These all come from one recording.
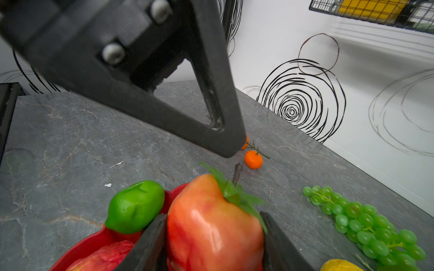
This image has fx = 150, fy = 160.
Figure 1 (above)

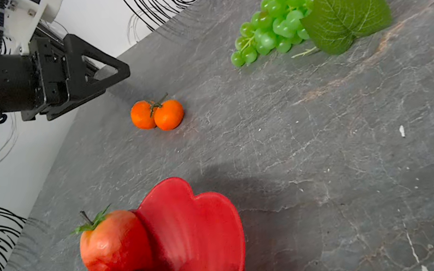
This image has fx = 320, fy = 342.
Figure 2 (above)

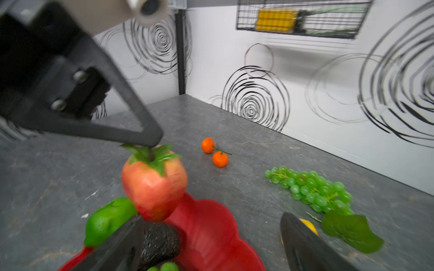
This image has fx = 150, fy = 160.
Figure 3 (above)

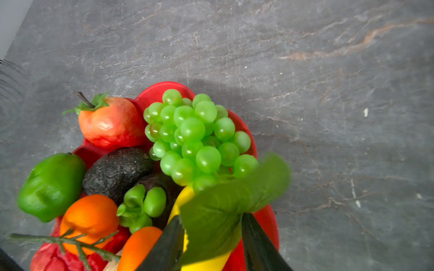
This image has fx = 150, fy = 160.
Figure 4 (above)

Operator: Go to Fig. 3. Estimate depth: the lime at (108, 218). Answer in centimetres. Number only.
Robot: 19.6
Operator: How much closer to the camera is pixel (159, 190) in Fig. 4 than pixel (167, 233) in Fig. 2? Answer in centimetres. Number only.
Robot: 18.4
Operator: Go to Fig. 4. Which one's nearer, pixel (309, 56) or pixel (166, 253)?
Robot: pixel (166, 253)
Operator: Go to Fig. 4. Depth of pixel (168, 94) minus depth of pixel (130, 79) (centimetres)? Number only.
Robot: -12.4
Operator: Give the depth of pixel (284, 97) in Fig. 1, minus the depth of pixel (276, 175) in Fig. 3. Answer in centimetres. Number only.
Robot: 23.5
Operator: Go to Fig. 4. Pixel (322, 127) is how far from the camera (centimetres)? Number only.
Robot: 17.1
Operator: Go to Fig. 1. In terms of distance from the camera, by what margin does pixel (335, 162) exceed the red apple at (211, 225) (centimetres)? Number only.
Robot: 36.4
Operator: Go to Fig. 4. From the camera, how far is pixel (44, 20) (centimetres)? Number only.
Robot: 38.4
